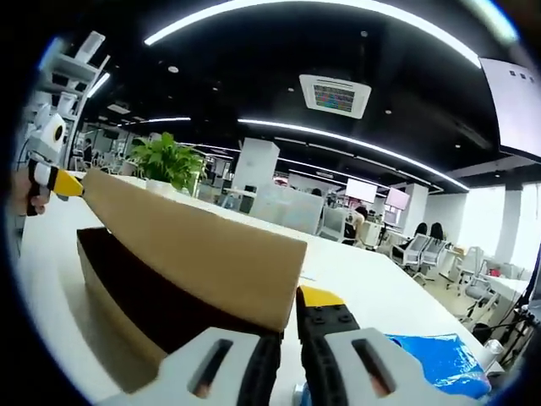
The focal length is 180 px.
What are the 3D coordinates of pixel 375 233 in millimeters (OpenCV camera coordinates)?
(2569, 759, 4564)

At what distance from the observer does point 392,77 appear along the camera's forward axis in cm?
148.8

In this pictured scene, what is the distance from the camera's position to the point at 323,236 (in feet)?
8.560

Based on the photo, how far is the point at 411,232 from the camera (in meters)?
4.525

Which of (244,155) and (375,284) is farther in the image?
(244,155)

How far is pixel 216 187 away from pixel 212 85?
3.151 meters

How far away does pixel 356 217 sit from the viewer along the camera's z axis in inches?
98.02

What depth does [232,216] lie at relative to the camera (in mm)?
976

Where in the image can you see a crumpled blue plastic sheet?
(439,359)

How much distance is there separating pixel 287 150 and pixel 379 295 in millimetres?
5064

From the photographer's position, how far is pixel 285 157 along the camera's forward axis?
16.686ft

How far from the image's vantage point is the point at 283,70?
202.0 cm

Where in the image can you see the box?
[110, 296]

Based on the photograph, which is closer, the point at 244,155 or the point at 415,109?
the point at 415,109

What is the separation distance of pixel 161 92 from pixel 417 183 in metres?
7.585

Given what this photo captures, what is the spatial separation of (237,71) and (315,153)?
334.8 cm

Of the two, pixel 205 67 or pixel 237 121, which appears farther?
pixel 237 121

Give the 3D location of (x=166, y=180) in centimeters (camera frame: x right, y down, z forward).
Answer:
(-48.9, -10.6, 61.3)

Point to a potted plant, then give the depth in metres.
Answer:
[169, 165], 0.595 metres

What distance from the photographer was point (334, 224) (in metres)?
2.507

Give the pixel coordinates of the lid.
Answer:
[194,245]
